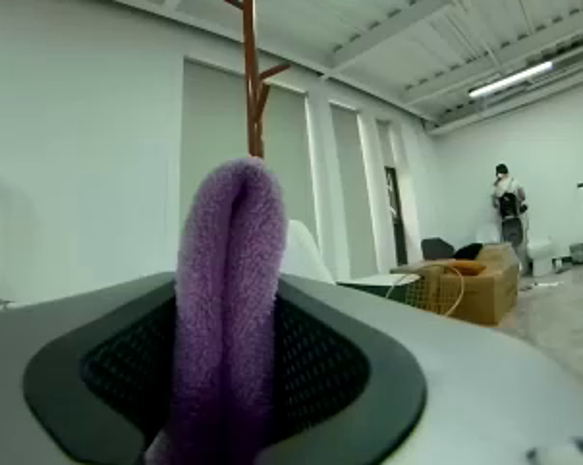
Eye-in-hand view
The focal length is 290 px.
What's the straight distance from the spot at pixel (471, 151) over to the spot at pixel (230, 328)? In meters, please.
around 5.03m
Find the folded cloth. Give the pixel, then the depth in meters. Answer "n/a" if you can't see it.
(221, 363), 0.09m
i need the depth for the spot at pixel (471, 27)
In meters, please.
around 2.30m
